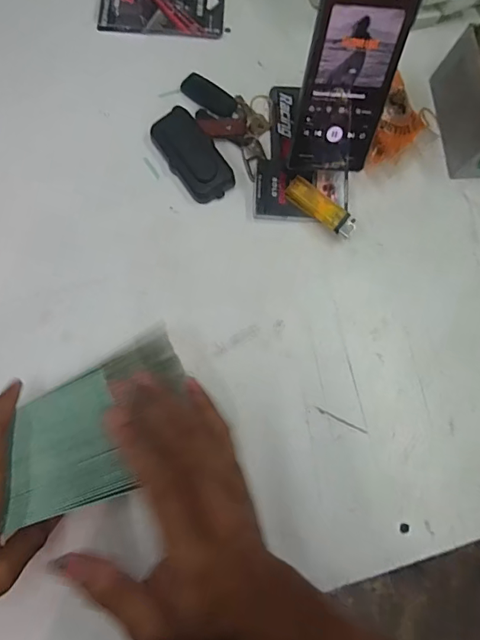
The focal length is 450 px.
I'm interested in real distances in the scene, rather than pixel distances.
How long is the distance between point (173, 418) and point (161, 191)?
0.971 feet

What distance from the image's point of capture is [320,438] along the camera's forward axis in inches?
17.39

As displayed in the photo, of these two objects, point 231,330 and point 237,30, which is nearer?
point 231,330

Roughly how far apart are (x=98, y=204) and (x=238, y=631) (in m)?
0.384

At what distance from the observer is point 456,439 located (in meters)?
0.459

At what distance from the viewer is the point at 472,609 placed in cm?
106.8

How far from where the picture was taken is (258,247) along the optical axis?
18.55 inches

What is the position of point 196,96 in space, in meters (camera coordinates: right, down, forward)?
(-0.051, -0.262, 0.499)

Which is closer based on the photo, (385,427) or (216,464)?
(216,464)

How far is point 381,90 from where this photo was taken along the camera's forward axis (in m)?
0.381

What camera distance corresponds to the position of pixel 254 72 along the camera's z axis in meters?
0.513

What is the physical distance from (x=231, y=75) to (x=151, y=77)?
0.095 m

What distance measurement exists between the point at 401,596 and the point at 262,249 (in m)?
0.949

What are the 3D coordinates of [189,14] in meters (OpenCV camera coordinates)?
(-0.061, -0.374, 0.514)

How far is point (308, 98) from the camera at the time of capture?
379 mm

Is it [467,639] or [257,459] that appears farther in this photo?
[467,639]

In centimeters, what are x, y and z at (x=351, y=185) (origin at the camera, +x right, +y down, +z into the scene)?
(12.2, -14.9, 49.1)

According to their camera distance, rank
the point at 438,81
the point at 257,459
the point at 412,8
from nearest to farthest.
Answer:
the point at 412,8
the point at 257,459
the point at 438,81

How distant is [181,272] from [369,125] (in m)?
0.226

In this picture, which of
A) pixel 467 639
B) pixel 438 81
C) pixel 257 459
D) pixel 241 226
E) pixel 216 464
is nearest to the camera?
pixel 216 464

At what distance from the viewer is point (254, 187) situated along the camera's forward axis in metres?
0.476

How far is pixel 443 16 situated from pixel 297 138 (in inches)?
12.74

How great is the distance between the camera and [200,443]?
26.0 cm
